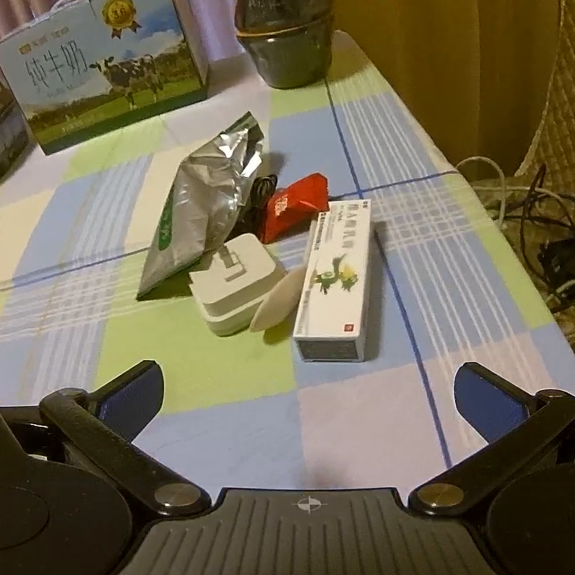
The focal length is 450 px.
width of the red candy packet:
1.2 inches
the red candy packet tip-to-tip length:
2.3 inches
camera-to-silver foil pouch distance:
14.9 inches
